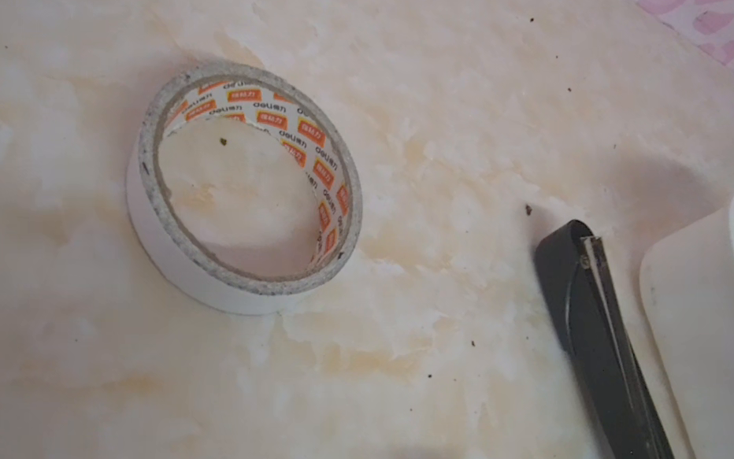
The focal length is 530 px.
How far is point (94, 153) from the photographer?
193mm

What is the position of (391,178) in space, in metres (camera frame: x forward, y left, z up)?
(0.274, -0.011, 0.023)

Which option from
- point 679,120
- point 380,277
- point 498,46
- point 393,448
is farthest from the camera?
point 679,120

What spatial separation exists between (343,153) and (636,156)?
0.29m

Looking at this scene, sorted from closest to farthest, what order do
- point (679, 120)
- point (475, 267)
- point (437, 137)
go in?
point (475, 267) → point (437, 137) → point (679, 120)

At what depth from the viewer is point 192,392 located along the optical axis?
0.18 m

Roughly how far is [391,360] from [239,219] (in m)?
0.09

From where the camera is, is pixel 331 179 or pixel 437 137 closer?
pixel 331 179

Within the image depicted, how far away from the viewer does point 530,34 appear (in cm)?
40.3

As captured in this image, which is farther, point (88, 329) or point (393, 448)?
point (393, 448)

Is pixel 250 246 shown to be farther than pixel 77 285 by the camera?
Yes

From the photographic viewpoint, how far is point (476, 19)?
369 mm

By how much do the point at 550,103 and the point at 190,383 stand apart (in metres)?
0.30

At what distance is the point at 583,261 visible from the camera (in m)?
0.29

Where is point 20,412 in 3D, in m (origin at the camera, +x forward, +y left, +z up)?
(0.150, 0.107, -0.053)

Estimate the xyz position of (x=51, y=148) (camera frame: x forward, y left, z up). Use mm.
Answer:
(185, 114, 27)

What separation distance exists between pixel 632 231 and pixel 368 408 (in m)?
0.26

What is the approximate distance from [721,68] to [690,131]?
15.0 centimetres

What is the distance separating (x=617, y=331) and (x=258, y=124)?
0.679 ft

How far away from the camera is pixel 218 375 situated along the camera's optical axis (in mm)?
189

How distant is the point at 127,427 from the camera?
166mm

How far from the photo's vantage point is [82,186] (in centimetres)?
18.6

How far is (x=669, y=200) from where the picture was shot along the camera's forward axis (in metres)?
0.43
